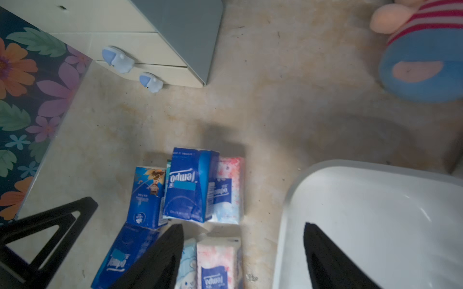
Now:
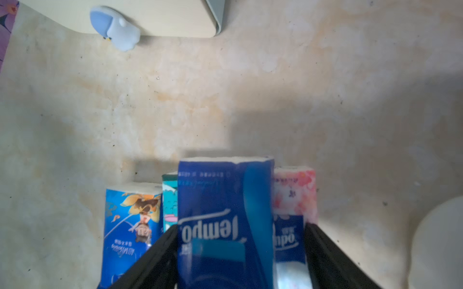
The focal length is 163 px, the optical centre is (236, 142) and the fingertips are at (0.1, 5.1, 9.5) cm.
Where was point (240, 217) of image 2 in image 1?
[196, 172]
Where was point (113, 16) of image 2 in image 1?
[151, 77]
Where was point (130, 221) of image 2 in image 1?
[148, 183]
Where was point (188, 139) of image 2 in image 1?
[184, 142]
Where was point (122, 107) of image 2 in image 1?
[148, 123]
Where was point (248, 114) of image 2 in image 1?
[216, 129]
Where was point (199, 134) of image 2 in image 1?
[190, 139]
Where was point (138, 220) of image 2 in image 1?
[152, 182]
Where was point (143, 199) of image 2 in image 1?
[156, 171]
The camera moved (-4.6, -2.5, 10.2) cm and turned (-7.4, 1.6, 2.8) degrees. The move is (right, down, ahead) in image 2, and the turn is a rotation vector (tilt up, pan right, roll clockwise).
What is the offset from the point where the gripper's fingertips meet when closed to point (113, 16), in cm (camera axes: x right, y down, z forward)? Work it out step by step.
Same point in image 1: (151, 77)
Lens distortion: small
Without the rotation = (151, 77) rotated by (7.4, -1.6, -2.8) degrees = (136, 55)
Shift in y = 55 - 16 = 39 px
Pixels from centre = 55 - 142 = -87 px
Depth = (focal length * move down - pixels from centre * move ahead) / shift = (163 * (-2.5) - (-87) * 10.2) / 39 = (-407.5 - (-887.4)) / 39 = 479.9 / 39 = 12.3 cm
Right of the camera: about -9.4 cm
Down from the camera: about -8.9 cm
Offset = (right, down, depth) - fingertips = (-9.4, -8.9, 12.3) - (0.1, 5.1, 9.5) = (-9.5, -14.0, 2.8) cm
Between the fingers? no
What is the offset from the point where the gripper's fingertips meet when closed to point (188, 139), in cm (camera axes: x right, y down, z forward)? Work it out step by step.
Same point in image 1: (184, 142)
Lens distortion: small
Without the rotation = (184, 142) rotated by (7.4, -1.6, -2.8) degrees = (178, 123)
Shift in y = 123 - 139 = -16 px
Pixels from centre = 123 - 142 = -19 px
Depth = (focal length * move down - pixels from centre * move ahead) / shift = (163 * (-2.5) - (-19) * 10.2) / (-16) = (-407.5 - (-193.8)) / (-16) = -213.7 / (-16) = 13.4 cm
Right of the camera = (x - centre x) * depth / focal length = (188 - 236) * 13.4 / 163 = -3.9 cm
Down from the camera = (y - centre y) * depth / focal length = (139 - 142) * 13.4 / 163 = -0.2 cm
Offset = (right, down, depth) - fingertips = (-3.9, -0.2, 13.4) - (0.1, 5.1, 9.5) = (-4.0, -5.3, 3.9) cm
Between the fingers? no
